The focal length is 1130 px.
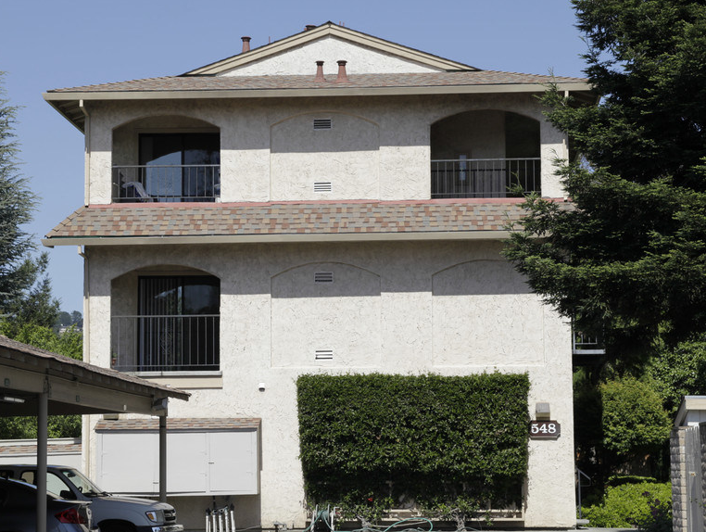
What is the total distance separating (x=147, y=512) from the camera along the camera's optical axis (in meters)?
19.2

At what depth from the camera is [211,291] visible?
92.2 feet

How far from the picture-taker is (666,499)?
23.4 m

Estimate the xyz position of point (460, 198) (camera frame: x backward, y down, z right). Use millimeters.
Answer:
(-28028, -1659, 2641)

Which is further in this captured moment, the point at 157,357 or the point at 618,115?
the point at 157,357

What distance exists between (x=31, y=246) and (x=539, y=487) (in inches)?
820

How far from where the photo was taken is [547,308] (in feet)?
85.8

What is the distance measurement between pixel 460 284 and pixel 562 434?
412 cm

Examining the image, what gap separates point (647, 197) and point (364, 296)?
10737 mm

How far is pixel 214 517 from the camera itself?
25.2m

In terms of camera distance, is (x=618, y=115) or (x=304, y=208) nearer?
(x=618, y=115)

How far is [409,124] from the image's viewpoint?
2745cm

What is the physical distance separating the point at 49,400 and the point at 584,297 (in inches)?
325

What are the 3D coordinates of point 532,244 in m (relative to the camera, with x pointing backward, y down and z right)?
(-18.52, -0.36, 2.92)

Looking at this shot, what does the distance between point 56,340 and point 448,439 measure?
52.1 ft

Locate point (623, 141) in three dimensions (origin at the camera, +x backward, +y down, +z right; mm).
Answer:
(-17798, -1951, 4226)

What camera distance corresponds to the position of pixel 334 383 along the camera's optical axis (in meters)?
25.2

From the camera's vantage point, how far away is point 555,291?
17768 millimetres

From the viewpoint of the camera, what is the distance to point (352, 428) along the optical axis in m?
24.9

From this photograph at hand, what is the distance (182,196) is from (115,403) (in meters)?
10.3

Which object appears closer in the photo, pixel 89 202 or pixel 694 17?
pixel 694 17
